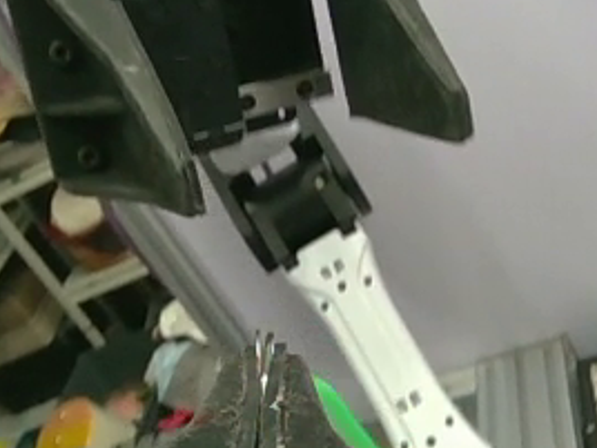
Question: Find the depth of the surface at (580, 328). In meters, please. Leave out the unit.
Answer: 0.851

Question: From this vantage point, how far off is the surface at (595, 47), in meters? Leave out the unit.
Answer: 0.695

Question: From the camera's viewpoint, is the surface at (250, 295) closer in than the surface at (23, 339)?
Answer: Yes

